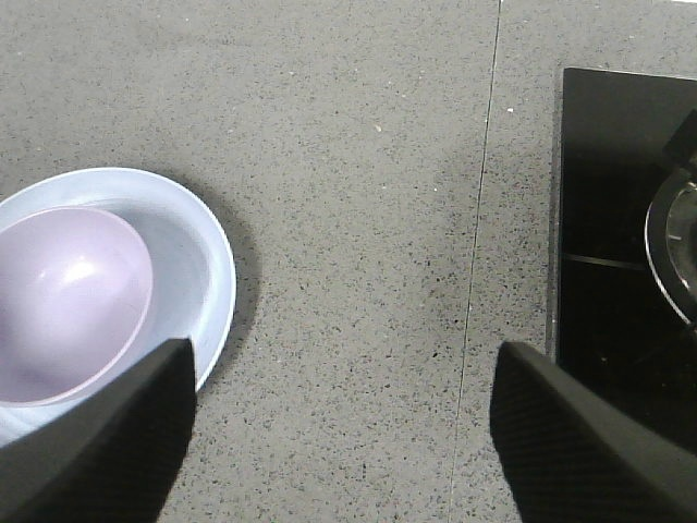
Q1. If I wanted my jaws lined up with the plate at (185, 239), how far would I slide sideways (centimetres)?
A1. left: 12.1 cm

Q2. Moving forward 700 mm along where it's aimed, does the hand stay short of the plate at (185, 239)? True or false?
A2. false

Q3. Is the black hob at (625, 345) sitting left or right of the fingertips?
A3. right

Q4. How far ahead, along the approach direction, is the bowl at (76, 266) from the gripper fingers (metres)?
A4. about 0.273 m

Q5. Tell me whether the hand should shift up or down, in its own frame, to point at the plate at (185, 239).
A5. down

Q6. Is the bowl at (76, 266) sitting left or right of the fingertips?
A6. left

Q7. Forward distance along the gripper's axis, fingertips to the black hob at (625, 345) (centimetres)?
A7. about 21.2 cm

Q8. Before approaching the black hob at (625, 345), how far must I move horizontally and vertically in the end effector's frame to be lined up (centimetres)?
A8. right: 18.8 cm, down: 12.4 cm

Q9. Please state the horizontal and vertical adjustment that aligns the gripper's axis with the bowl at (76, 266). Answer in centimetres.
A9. left: 20.0 cm, down: 9.0 cm

